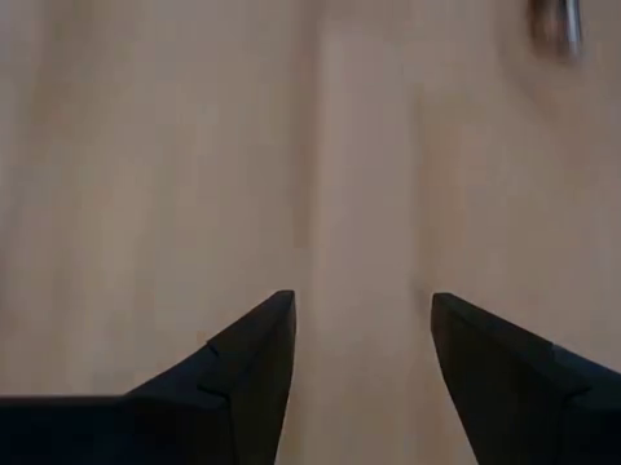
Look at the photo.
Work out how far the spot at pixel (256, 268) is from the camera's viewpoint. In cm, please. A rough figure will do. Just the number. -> 19
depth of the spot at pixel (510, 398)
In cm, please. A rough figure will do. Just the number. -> 7
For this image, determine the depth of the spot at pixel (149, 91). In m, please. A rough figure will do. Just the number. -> 0.21
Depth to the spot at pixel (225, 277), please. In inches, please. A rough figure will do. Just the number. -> 7
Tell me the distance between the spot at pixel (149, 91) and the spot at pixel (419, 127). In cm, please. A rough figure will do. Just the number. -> 14
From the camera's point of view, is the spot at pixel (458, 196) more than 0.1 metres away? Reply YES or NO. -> YES
